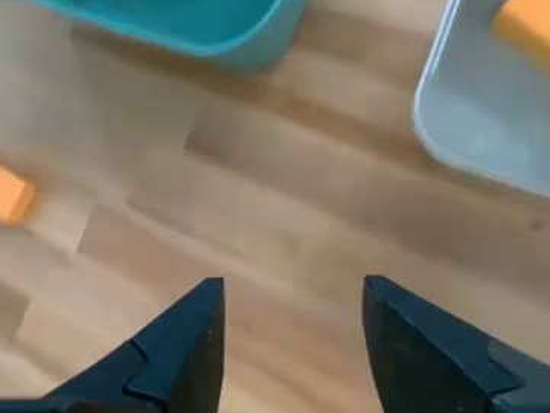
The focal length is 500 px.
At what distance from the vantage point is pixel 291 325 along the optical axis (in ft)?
0.998

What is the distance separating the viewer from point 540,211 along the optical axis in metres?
0.283

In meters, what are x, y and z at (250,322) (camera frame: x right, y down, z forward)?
(-0.016, 0.073, 0.309)

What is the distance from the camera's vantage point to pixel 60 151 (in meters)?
0.342

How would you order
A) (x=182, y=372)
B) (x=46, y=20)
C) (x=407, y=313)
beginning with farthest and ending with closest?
1. (x=46, y=20)
2. (x=407, y=313)
3. (x=182, y=372)

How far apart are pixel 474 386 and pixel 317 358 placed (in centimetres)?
24.7

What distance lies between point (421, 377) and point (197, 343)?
0.116ft

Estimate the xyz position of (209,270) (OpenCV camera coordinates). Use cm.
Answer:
(-4.2, 4.1, 31.6)

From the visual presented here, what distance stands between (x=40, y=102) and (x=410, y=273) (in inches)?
10.96

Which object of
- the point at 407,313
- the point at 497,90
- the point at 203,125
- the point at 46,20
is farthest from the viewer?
the point at 46,20

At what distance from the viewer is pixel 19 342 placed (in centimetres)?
33.8

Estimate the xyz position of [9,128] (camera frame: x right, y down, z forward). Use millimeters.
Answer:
(-193, -57, 351)

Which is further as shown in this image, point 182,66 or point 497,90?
point 182,66

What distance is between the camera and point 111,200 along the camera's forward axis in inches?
13.08

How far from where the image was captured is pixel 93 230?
1.093 feet

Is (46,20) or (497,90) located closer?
(497,90)

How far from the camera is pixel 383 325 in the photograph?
0.305ft

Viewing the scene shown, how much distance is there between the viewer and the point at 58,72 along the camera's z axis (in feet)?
1.137

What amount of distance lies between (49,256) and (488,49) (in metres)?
0.312

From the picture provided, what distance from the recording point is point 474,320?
28.5 cm

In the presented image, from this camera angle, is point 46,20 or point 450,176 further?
point 46,20

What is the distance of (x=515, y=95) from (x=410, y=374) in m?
0.255

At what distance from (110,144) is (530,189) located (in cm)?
26.5
